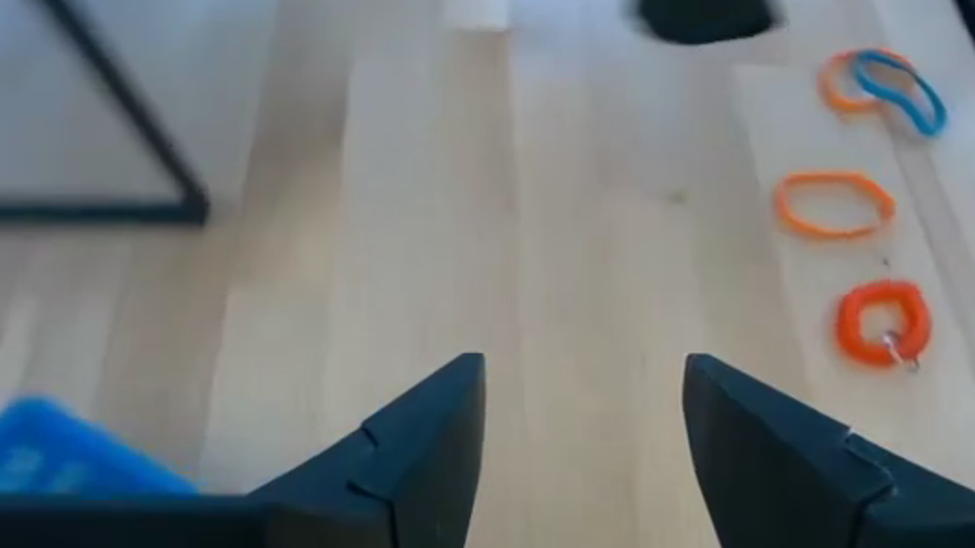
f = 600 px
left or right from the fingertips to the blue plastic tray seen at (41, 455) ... left
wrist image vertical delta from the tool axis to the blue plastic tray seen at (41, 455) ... down 3.0 inches
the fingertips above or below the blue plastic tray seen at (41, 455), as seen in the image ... above
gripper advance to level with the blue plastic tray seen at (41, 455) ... 3.2 inches
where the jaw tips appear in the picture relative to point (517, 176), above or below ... below
